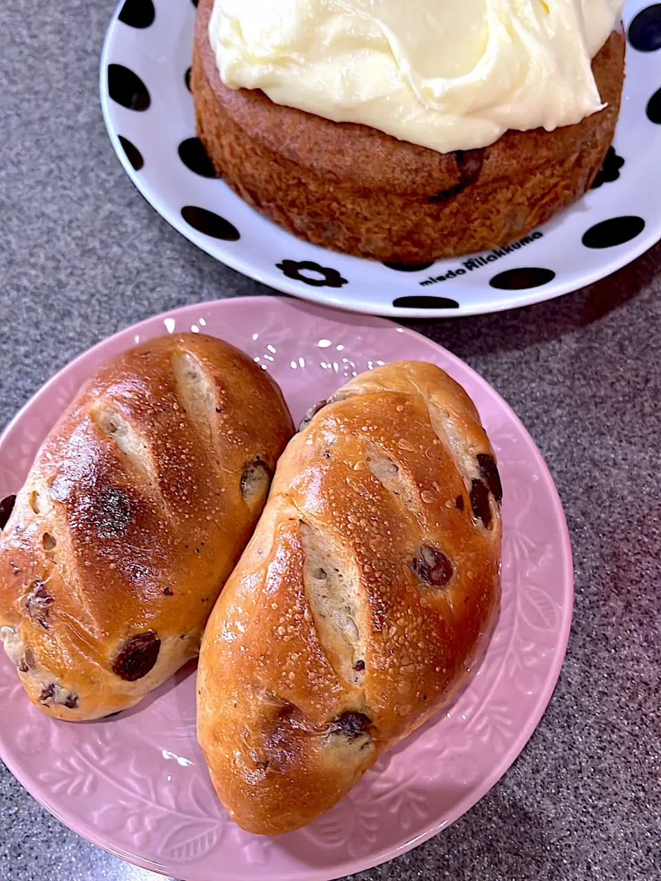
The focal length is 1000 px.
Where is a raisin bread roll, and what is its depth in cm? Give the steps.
Pixel: (352, 597)
Edge pixels: (250, 830), (444, 375)
Apparent span = √((444 − 250)² + (830 − 375)²) = 495 px
Real span ≈ 13.3 cm
Distance = focal length × real span / apparent span = 1000 × 13.3 / 495 = 26.9 cm
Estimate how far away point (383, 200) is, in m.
0.327
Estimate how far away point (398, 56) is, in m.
0.302
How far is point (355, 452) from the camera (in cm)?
27.6
